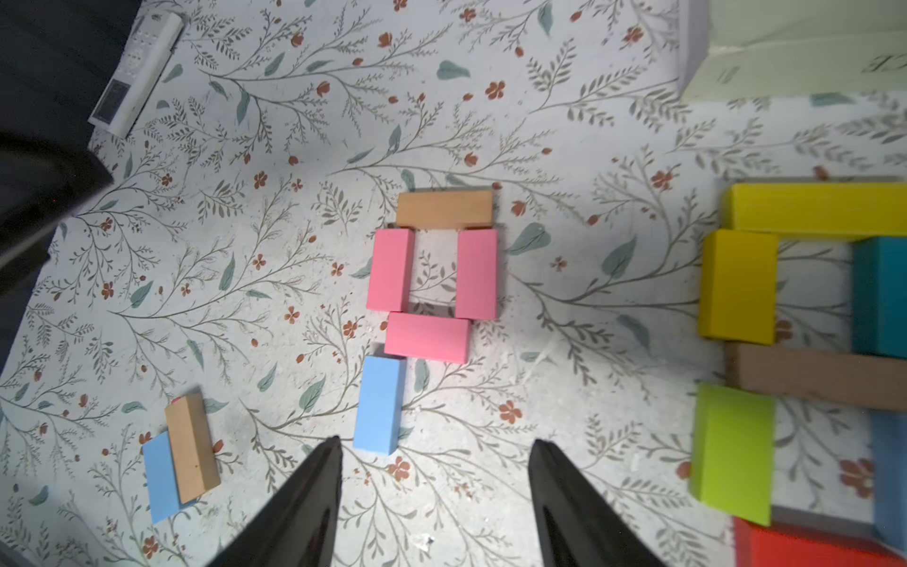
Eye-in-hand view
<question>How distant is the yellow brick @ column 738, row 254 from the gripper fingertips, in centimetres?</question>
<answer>around 20.8 centimetres</answer>
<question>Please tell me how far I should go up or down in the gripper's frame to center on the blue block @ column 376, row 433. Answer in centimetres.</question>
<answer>10.2 centimetres down</answer>
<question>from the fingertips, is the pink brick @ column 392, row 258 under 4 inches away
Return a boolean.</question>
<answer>false</answer>
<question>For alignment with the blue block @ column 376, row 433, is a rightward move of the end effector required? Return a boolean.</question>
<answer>false</answer>
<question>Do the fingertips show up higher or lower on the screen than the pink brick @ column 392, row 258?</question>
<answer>lower</answer>
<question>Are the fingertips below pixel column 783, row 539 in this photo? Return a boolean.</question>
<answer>false</answer>
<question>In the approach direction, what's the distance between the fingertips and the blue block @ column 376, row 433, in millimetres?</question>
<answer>around 91 millimetres</answer>
